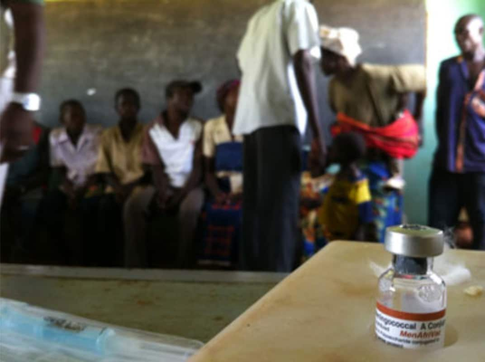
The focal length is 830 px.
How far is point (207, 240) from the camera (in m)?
2.196
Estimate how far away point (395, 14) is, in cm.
205.6
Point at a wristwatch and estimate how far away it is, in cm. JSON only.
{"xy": [27, 101], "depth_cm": 167.6}
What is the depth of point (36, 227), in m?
2.304
